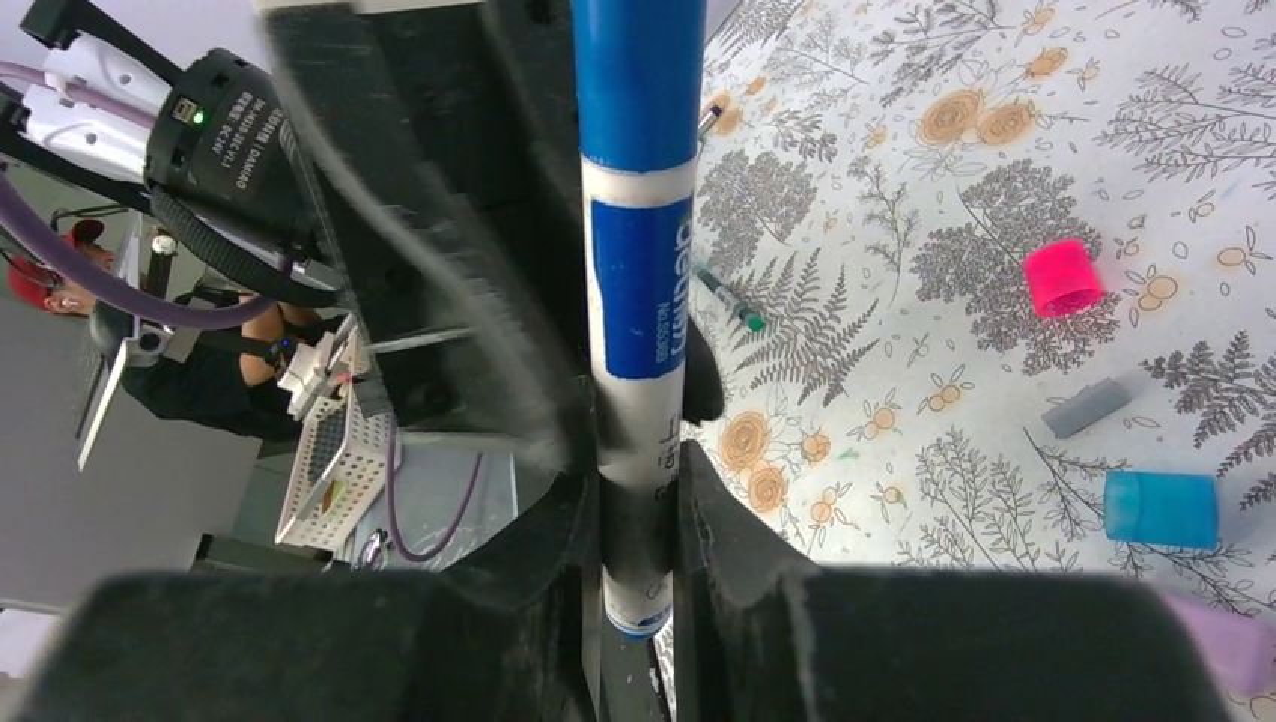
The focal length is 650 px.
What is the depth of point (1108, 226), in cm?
29.9
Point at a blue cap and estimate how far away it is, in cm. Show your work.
Pixel: (1157, 504)
Endpoints: (1159, 544), (1164, 473)
Size in the image = √((1164 - 1159)² + (544 - 473)²) = 71 px
True size ≈ 2.5 cm
Distance = focal length · true size / size in the image = 650 · 2.5 / 71 = 22.9 cm
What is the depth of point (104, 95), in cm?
32.6
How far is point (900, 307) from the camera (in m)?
0.370
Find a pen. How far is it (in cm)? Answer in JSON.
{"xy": [742, 312], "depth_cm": 46.5}
